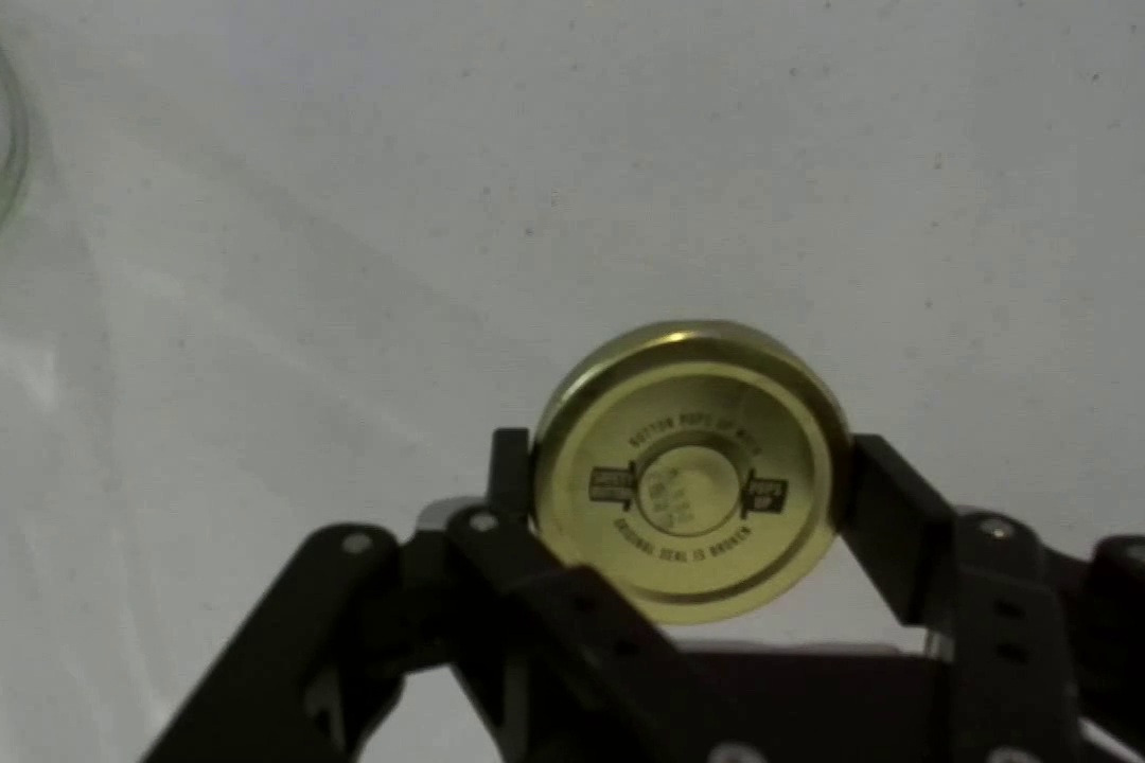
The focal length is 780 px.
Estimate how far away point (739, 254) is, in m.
0.192
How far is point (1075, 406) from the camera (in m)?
0.202
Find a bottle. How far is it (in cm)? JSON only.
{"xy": [7, 170], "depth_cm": 19.3}
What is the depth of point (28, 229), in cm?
20.0
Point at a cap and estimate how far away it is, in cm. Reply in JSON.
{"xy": [710, 577], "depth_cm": 16.7}
